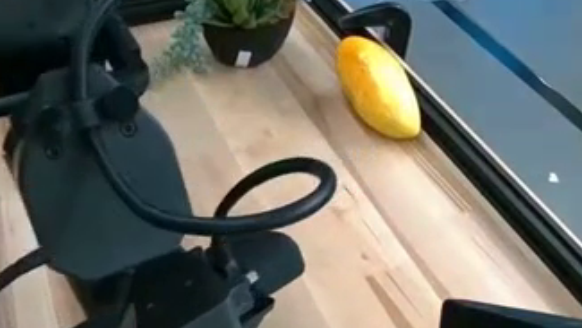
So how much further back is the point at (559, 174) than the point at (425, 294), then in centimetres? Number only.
143.9
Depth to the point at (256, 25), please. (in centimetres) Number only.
57.1
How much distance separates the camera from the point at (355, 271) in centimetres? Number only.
44.0
